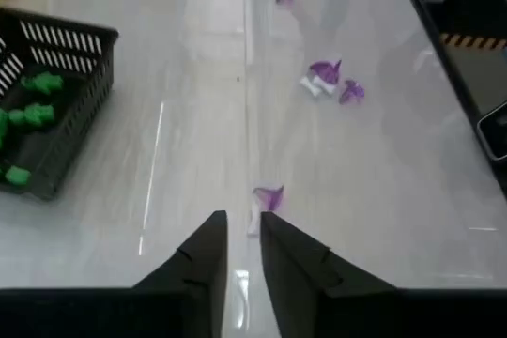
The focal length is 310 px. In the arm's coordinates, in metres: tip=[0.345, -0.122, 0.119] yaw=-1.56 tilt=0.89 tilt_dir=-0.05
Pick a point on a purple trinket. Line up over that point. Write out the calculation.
Purple trinket: at (268, 196)
Going straight down, the gripper lands at: (218, 285)
Gap right in the image ≈ 0.041 m
Gap up in the image ≈ 0.068 m
Image right, in the arm's axes = (cos(yaw), sin(yaw)) = (cos(-1.56), sin(-1.56)) = (0.011, -1.000)
Image up, in the arm's axes = (-sin(yaw), cos(yaw)) = (1.000, 0.011)
Move = gap right × image right + gap up × image up = 0.041 × (0.011, -1.000) + 0.068 × (1.000, 0.011) = (0.068, -0.040) m
Goal = tip + move = (0.345, -0.122) + (0.068, -0.040) = (0.413, -0.162) m
Length of the move = √(0.068² + (-0.040)²) = 0.079 m
Lined up before moving (within 0.02 m)? 0.079 ≥ 0.02, so no
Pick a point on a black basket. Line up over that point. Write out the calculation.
Black basket: at (17, 103)
Going straight down, the gripper lands at: (218, 285)
Gap right in the image ≈ -0.181 m
Gap up in the image ≈ 0.150 m
Image right, in the arm's axes = (cos(yaw), sin(yaw)) = (cos(-1.56), sin(-1.56)) = (0.011, -1.000)
Image up, in the arm's axes = (-sin(yaw), cos(yaw)) = (1.000, 0.011)
Move = gap right × image right + gap up × image up = -0.181 × (0.011, -1.000) + 0.150 × (1.000, 0.011) = (0.148, 0.183) m
Goal = tip + move = (0.345, -0.122) + (0.148, 0.183) = (0.493, 0.061) m
Length of the move = √(0.148² + 0.183²) = 0.235 m
Lined up before moving (within 0.02 m)? 0.235 ≥ 0.02, so no
